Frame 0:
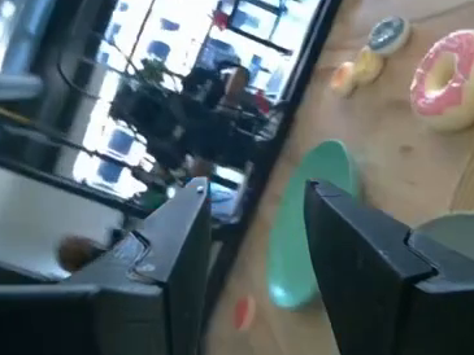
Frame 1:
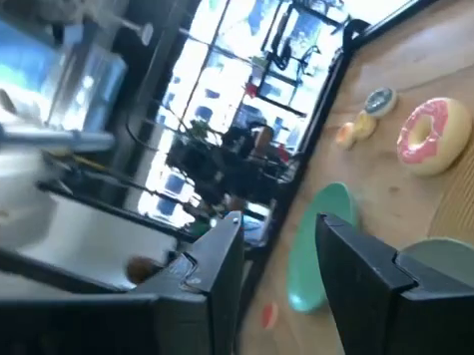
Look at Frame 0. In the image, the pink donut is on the right.
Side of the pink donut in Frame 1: right.
